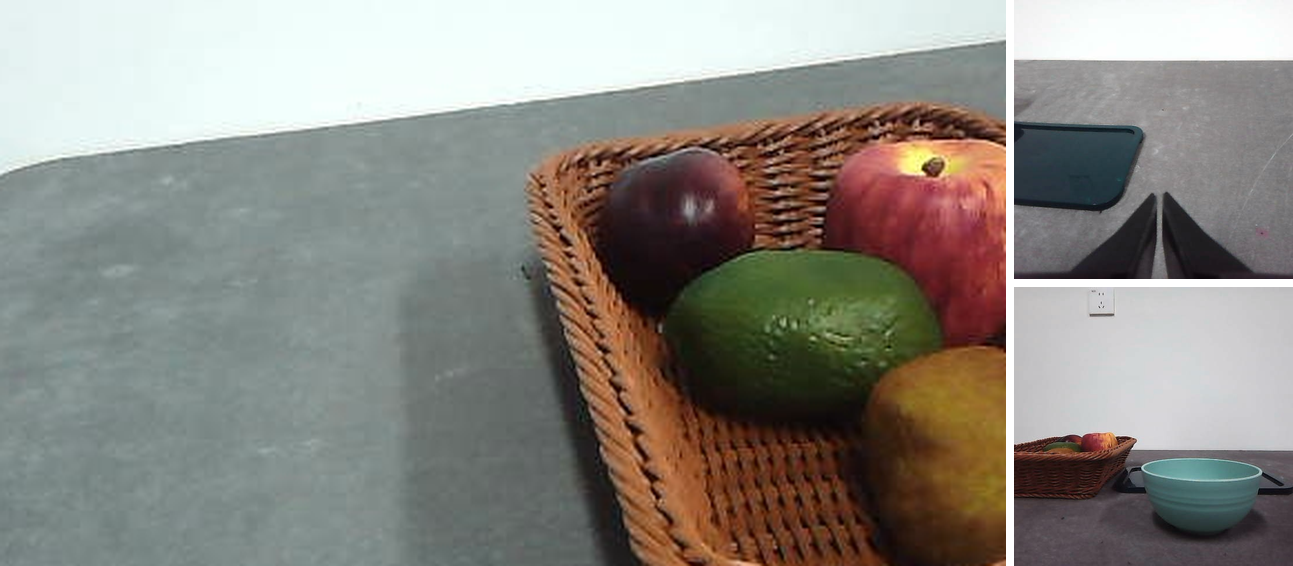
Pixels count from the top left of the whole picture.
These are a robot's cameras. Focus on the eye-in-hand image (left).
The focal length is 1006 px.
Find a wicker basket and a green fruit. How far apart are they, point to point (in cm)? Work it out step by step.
Wicker basket: at (787, 538), depth ≈ 28.9 cm
Green fruit: at (800, 331), depth ≈ 30.5 cm
Offset across the image ≈ 6.1 cm
Depth offset = 30.5 - 28.9 = 1.6 cm
Straight-line distance = √(offset across the image² + depth offset²) = √(6.1² + 1.6²) = 6.3 cm
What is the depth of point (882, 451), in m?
0.272
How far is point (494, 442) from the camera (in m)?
0.364
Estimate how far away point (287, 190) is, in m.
0.611
